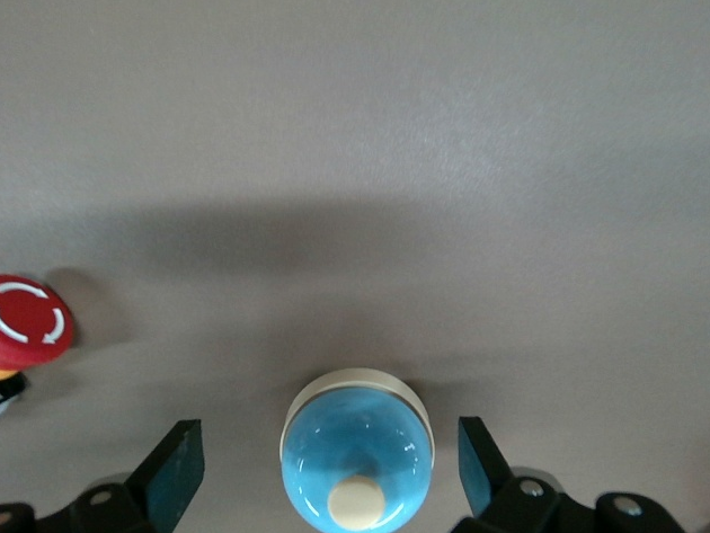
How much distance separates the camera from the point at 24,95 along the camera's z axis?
167 millimetres

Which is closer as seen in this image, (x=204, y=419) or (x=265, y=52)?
(x=265, y=52)

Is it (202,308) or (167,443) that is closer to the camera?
(167,443)

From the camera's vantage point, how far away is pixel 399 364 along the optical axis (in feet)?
0.597

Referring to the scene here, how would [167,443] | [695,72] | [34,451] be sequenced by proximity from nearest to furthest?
[167,443] → [695,72] → [34,451]

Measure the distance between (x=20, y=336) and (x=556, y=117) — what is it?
0.214 metres

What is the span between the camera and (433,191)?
0.558 ft

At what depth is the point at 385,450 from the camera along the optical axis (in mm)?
144

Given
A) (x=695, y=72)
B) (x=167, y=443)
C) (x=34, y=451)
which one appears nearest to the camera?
(x=167, y=443)

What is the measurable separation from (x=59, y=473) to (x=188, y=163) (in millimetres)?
150

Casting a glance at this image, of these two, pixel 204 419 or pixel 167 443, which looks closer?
pixel 167 443

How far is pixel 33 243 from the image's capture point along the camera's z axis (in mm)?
176

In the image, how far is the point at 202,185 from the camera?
6.74 inches

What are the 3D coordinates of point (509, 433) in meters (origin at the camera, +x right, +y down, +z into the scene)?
(0.067, 0.072, 0.186)

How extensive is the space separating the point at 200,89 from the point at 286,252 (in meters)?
0.070

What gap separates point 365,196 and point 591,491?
0.163 meters

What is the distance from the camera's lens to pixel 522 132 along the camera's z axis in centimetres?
16.6

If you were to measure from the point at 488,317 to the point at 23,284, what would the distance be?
7.30 inches

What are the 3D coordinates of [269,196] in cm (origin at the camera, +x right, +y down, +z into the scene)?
(-3.3, -2.7, 17.1)

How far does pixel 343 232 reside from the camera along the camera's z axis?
173 mm

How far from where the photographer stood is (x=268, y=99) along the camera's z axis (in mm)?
165

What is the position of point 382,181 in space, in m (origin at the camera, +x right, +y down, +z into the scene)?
(0.011, -0.033, 0.170)

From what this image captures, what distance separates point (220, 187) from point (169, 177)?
0.020 meters
